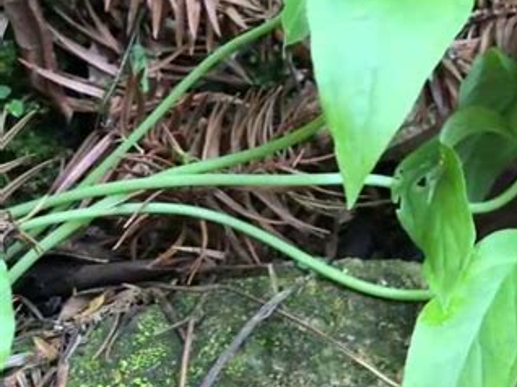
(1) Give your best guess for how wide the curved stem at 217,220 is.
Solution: I'd put it at 0.4 cm.
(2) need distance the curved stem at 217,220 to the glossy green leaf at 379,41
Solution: Around 15.6 cm, point to point.
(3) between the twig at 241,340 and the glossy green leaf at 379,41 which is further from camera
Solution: The farther one is the twig.
